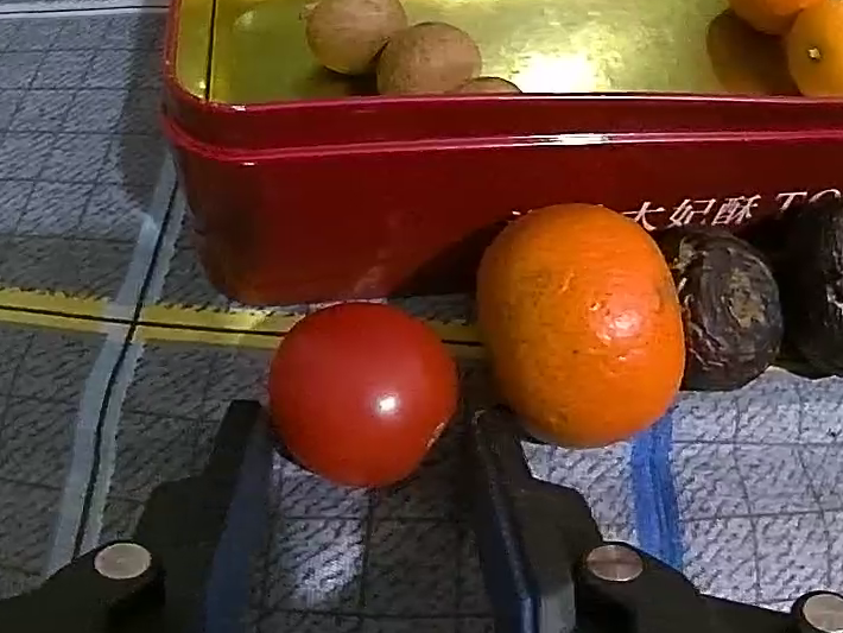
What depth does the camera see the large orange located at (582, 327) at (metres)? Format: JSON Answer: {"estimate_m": 0.10}
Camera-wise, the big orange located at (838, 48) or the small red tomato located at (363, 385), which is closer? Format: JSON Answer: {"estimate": "small red tomato"}
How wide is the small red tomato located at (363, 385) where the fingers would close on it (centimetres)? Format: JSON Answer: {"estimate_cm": 3}
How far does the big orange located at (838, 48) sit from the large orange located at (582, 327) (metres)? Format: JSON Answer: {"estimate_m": 0.13}
